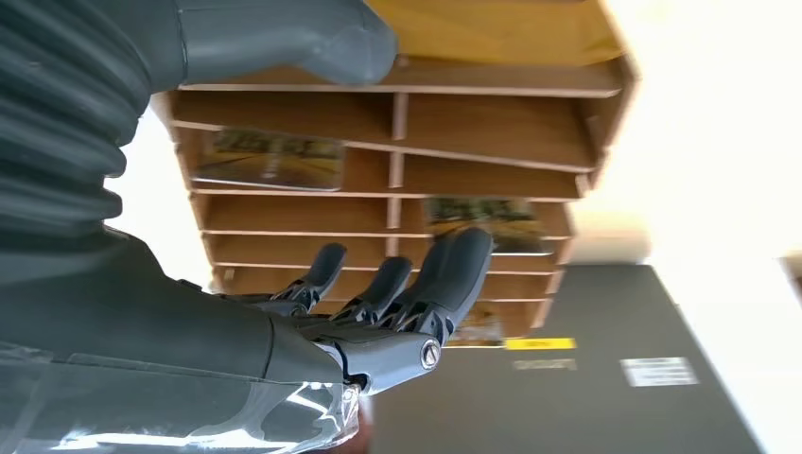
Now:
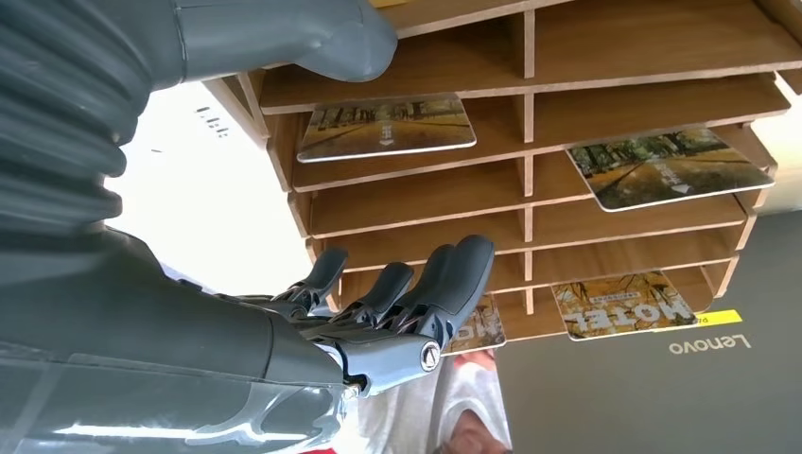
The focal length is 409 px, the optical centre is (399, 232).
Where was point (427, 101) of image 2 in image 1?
[316, 143]
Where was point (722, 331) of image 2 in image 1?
[556, 354]
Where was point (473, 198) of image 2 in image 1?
[350, 222]
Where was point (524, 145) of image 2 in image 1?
[391, 189]
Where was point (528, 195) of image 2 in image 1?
[392, 227]
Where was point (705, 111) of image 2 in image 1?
[528, 188]
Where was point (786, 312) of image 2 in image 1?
[604, 345]
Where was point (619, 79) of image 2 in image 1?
[465, 155]
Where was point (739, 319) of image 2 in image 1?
[572, 346]
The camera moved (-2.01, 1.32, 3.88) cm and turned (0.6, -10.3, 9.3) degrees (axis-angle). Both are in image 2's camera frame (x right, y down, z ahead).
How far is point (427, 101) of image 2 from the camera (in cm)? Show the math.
Match in image 1: (316, 143)
Lens distortion: small
Corrected for the turn = (316, 143) rotated by (-0.6, 10.3, -9.3) degrees = (378, 158)
Parallax in y = 158 - 101 = 57 px
Pixels from centre = 158 - 232 = -74 px
Depth = (focal length * move down - pixels from centre * move ahead) / parallax = (409 * 1.32 - (-74) * 3.88) / 57 = (539.88 - (-287.12)) / 57 = 827 / 57 = 14.5 cm
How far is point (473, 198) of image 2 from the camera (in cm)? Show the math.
Match in image 1: (350, 222)
Lens distortion: small
Corrected for the turn = (350, 222) rotated by (-0.6, 10.3, -9.3) degrees = (423, 228)
Parallax in x = 423 - 473 = -50 px
Pixels from centre = 423 - 399 = 24 px
Depth = (focal length * move right - pixels from centre * move ahead) / parallax = (409 * (-2.01) - 24 * 3.88) / (-50) = (-822.09 - 93.12) / (-50) = -915.21 / (-50) = 18.3 cm
